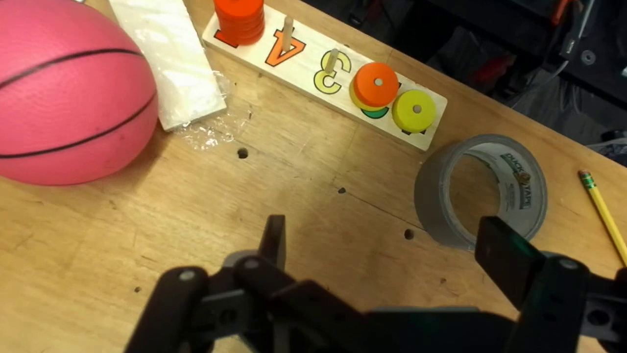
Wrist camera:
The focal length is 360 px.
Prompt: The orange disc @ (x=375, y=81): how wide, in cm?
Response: 3.7 cm

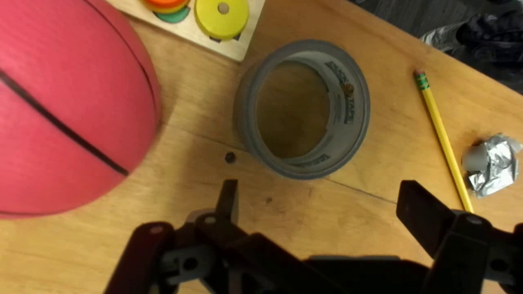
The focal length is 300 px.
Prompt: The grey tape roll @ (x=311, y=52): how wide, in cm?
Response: 9.3 cm

